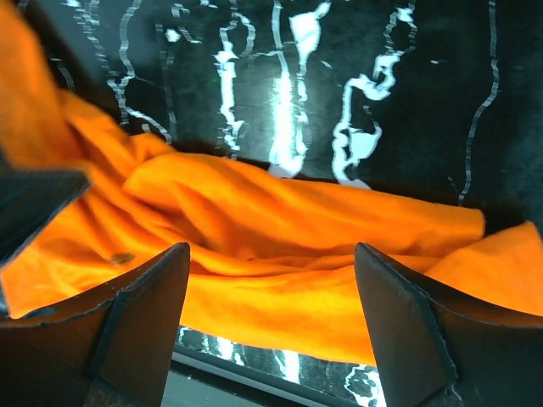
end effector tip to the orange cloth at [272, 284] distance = 5cm
